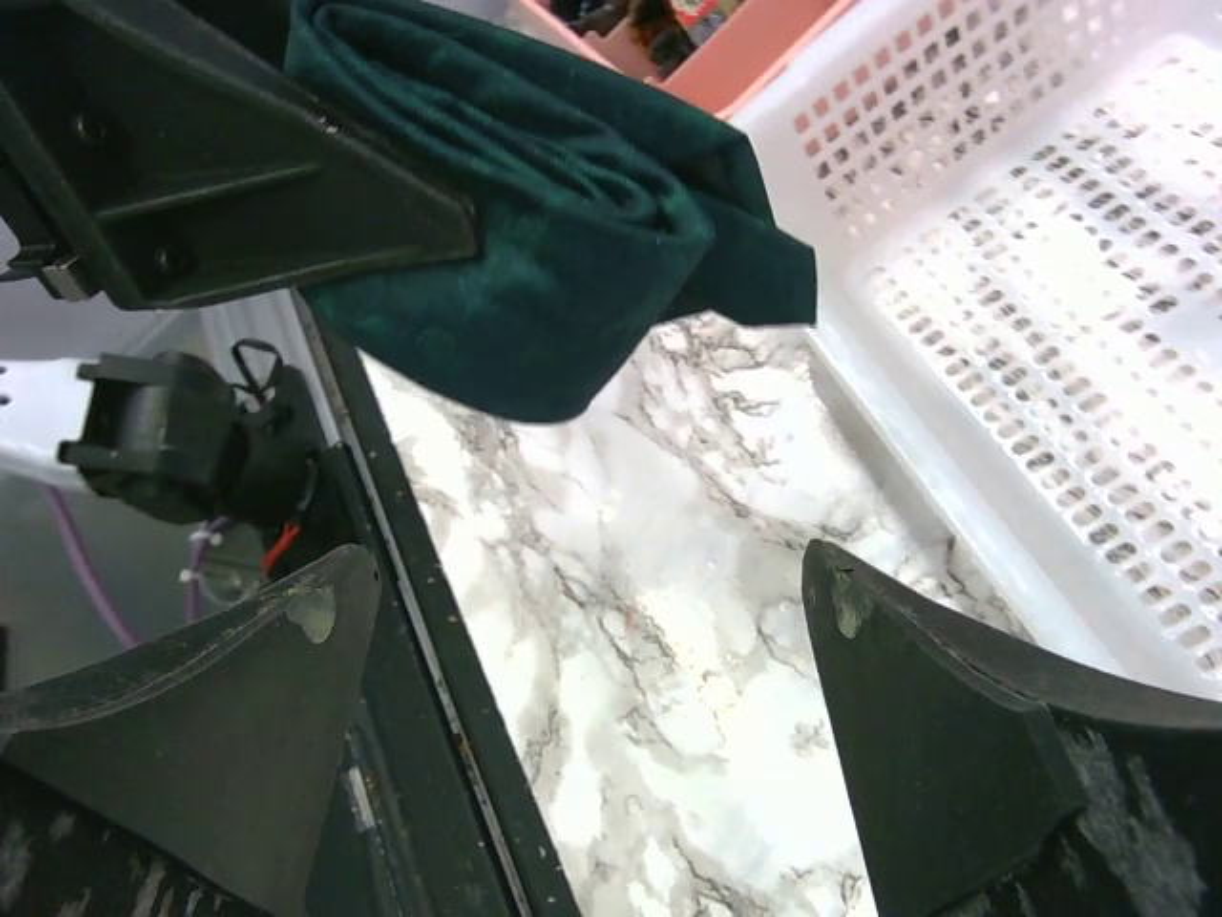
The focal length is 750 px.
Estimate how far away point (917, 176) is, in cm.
36.7
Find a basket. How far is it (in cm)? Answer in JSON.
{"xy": [995, 167], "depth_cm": 37.1}
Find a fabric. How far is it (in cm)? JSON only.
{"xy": [625, 214], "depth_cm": 16.3}
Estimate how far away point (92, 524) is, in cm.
62.9
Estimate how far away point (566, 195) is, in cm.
15.6
